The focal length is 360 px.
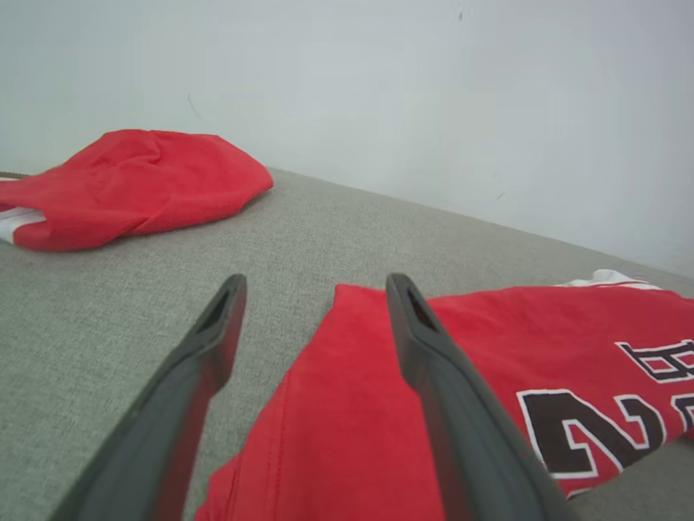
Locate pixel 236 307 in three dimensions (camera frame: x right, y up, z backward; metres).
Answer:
(-0.030, -0.013, -0.095)

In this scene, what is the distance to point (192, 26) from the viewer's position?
0.502m

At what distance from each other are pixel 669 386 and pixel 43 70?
0.850 metres

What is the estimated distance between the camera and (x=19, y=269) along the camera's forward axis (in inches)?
8.00

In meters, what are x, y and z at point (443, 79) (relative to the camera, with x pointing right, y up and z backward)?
(0.147, 0.277, -0.550)

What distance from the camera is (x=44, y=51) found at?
19.92 inches

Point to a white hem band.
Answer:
(6, 225)

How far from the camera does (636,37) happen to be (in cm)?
53.0

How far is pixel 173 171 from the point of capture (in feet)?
0.996

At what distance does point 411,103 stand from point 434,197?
0.165 metres

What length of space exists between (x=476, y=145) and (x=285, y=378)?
0.544 metres

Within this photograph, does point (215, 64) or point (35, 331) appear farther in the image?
point (215, 64)

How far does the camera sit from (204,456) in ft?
0.517

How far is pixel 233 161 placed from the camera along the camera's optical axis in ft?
1.121

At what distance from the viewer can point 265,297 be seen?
0.236 metres

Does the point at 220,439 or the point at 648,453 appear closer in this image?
the point at 220,439

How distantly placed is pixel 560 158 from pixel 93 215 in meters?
0.667

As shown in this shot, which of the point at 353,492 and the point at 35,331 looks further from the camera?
the point at 35,331
